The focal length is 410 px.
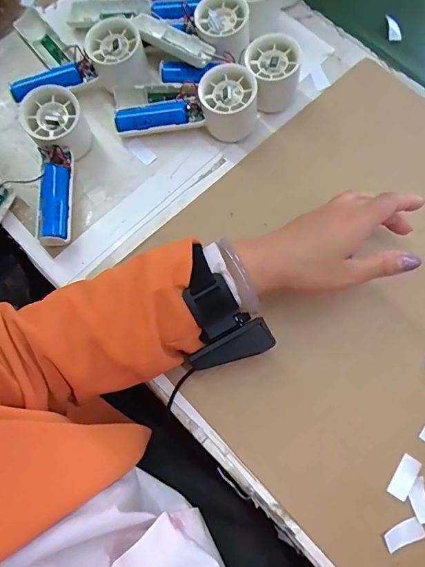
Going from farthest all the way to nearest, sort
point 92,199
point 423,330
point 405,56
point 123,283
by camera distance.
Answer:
point 405,56
point 92,199
point 423,330
point 123,283

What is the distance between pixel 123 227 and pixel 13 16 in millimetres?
292

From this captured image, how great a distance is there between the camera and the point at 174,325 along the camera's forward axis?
12.51 inches

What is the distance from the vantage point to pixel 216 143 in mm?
444

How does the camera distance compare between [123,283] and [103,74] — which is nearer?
[123,283]

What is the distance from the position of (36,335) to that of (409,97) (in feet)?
1.511

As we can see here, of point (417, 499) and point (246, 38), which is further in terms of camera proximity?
point (246, 38)

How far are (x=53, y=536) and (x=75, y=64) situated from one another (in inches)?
16.83

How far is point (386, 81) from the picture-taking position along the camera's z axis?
46.8cm

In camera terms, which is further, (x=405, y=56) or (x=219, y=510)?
(x=405, y=56)

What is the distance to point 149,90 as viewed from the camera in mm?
438

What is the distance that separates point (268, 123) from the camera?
0.453 m

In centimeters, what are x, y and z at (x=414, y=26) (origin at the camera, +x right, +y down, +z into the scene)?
(25.1, -31.9, 50.6)

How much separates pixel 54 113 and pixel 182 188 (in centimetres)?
14.1

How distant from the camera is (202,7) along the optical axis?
432mm

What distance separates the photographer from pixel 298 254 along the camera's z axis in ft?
1.039

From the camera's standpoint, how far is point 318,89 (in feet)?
1.552

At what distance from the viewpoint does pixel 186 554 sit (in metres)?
0.270

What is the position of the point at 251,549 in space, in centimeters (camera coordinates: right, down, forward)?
(3.7, 25.4, 39.0)

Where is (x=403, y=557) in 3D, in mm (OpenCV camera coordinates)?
(154, 221, 329)

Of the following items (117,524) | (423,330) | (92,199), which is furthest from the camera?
(92,199)

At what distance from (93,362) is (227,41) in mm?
350

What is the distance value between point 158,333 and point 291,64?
0.310 metres
